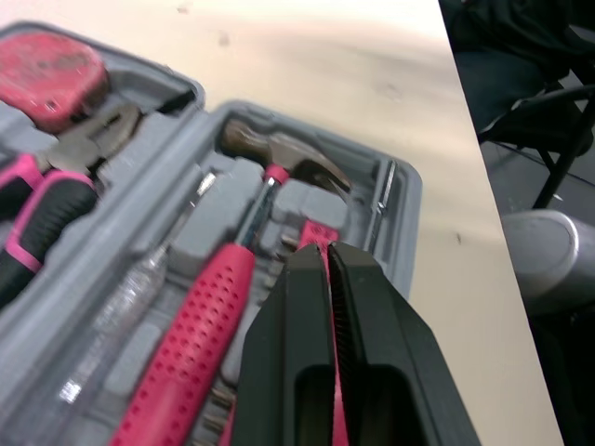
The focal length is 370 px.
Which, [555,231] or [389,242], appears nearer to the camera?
[389,242]

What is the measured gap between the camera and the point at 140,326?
13.0 centimetres

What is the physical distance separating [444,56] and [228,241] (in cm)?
31.5

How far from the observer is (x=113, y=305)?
13.0cm

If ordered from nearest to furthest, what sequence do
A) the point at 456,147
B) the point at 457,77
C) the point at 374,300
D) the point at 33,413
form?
the point at 374,300, the point at 33,413, the point at 456,147, the point at 457,77

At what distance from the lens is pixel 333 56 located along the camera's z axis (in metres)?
0.32

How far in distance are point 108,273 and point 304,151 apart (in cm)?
10.9

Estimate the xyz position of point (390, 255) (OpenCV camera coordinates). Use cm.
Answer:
(4.2, 1.5, 16.9)

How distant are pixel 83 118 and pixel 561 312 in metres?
0.37

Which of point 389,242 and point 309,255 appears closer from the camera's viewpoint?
point 309,255

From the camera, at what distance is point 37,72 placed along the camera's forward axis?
7.33 inches

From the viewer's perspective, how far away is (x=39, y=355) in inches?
4.36

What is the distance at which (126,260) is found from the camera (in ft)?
0.45

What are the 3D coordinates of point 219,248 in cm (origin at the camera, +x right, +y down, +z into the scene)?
(-3.3, 1.1, 15.5)

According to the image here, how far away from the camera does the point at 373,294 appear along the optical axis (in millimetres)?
70

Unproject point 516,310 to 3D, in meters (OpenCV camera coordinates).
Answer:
(0.114, 0.046, 0.189)

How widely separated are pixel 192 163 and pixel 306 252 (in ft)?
0.35

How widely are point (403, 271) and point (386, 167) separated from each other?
6.5 centimetres

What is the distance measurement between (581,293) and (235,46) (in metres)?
0.34

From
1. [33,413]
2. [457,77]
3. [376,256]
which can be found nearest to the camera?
[33,413]

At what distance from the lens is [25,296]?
120mm

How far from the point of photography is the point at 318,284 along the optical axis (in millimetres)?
72

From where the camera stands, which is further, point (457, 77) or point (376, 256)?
point (457, 77)
